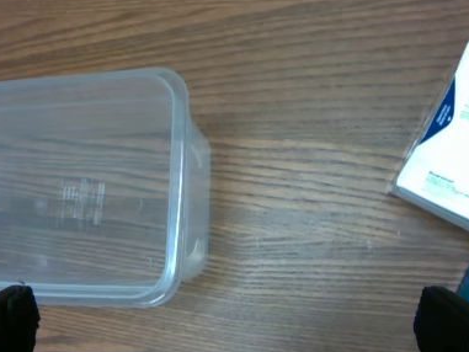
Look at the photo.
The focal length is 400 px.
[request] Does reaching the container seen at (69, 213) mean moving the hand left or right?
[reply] From what I can see, left.
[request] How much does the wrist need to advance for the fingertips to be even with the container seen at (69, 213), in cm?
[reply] About 21.4 cm along the axis.
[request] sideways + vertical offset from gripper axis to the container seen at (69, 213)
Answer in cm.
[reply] Move the gripper 12.8 cm left and 10.7 cm down.
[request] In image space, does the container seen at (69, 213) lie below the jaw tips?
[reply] No.
